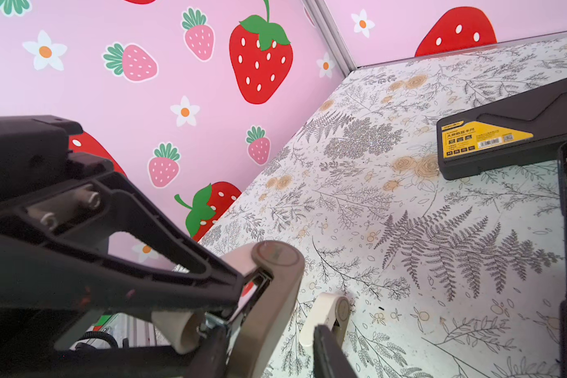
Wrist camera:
range to the yellow label at (477, 136) from gripper tips	13.6 in
